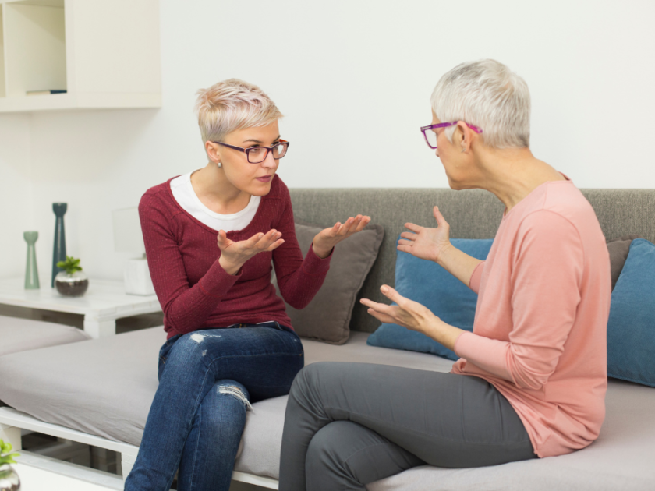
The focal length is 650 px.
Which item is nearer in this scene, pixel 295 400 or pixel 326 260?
pixel 295 400

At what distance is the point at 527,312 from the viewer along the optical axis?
115 centimetres

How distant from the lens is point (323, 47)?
263cm

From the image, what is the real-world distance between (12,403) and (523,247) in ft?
5.49

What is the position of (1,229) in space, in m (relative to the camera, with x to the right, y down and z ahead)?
(-1.74, -0.09, 3.47)

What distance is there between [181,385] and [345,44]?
158 centimetres

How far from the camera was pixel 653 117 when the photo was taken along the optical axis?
201 centimetres

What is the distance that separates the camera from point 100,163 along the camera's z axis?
3364 millimetres

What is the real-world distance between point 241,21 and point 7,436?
1.87 metres

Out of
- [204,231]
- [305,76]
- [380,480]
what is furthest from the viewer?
[305,76]

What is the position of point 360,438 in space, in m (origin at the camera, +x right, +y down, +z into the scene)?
(0.07, 0.39, 1.31)

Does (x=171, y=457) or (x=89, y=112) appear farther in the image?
(x=89, y=112)

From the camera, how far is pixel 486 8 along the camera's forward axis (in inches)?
88.6

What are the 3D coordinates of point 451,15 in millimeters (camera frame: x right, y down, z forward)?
(440, -821, 2323)

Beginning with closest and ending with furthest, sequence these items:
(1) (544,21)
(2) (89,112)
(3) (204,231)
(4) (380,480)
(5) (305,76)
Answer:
(4) (380,480)
(3) (204,231)
(1) (544,21)
(5) (305,76)
(2) (89,112)

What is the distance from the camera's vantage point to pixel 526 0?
217 centimetres

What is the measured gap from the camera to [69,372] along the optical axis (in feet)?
6.52

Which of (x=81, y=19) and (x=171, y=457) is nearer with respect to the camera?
(x=171, y=457)

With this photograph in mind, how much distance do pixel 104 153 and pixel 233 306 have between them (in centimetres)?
187

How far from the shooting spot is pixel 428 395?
128 centimetres

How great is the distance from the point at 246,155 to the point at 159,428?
71 centimetres

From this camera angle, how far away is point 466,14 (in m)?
2.29

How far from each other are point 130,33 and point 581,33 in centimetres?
195
